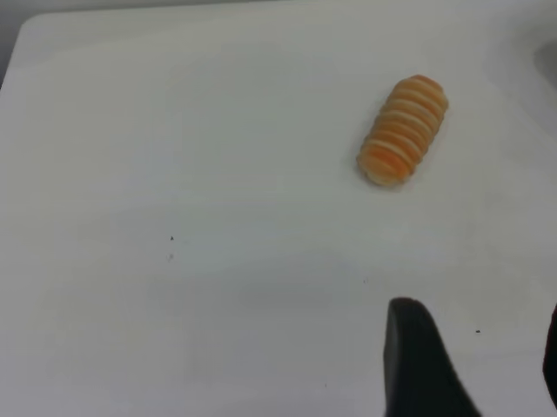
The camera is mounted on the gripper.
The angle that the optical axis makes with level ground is 58°.
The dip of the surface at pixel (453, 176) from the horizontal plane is 0°.
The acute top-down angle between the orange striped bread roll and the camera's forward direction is 31°.
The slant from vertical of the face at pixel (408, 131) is 79°.
